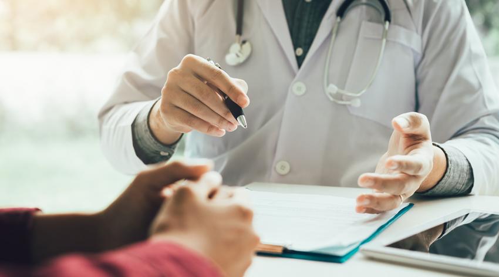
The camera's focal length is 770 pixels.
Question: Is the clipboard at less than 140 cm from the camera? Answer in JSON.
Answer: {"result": true}

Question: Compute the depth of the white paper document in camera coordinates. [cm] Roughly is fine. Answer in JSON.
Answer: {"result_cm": 92}

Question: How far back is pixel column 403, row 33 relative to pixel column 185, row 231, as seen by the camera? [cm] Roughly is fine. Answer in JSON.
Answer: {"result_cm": 55}

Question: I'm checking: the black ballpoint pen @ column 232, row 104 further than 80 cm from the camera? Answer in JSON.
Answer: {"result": true}

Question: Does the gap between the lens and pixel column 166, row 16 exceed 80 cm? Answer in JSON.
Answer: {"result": true}

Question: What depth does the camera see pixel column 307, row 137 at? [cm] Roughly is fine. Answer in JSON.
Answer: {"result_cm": 127}

